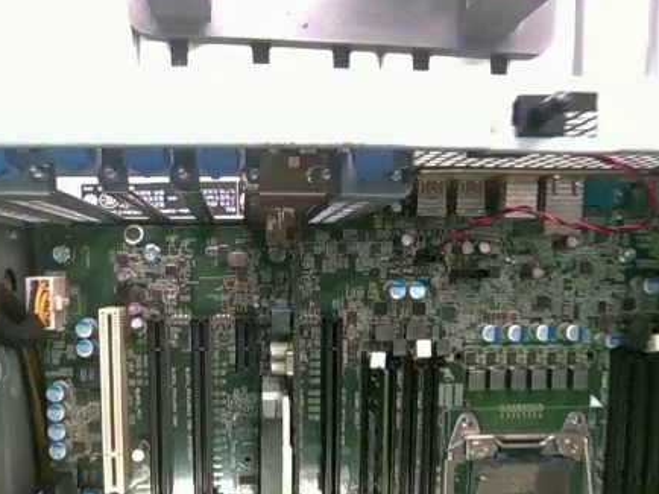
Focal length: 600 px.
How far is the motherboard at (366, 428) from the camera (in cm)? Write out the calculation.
Physical span: about 27.6 cm
Endpoints: (49, 453), (612, 410)
Span in pixels = sqrt((612 - 49)^2 + (453 - 410)^2) = 565 px
Distance = focal length * physical span / span in pixels = 600 * 27.6 / 565 = 29.3 cm
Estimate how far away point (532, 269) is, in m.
0.285
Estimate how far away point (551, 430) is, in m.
0.295
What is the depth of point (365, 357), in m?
0.287
